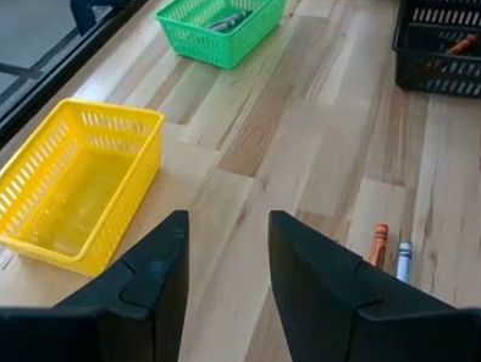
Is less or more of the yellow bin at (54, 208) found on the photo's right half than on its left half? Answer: less
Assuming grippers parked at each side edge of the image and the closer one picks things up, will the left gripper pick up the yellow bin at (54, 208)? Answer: yes
